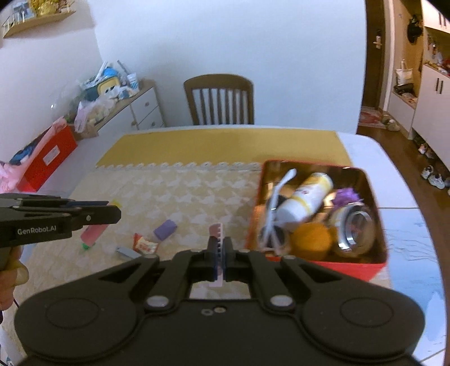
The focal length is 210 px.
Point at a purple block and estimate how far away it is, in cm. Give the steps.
Pixel: (165, 229)
Opposite edges: (156, 237), (175, 222)
Size in pixels = √((175 − 156)² + (237 − 222)²) = 24 px
Real size ≈ 4.0 cm
Depth = focal length × real size / size in pixels = 210 × 4.0 / 24 = 35.0 cm
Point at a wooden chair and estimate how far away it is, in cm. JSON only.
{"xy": [219, 101], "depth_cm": 114.4}
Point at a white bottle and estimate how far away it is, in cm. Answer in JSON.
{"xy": [304, 196], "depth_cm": 28.4}
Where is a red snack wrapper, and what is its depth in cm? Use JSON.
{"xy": [143, 243], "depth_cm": 30.3}
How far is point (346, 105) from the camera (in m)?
1.032
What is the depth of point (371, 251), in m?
0.230
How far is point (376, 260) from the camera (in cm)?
21.0
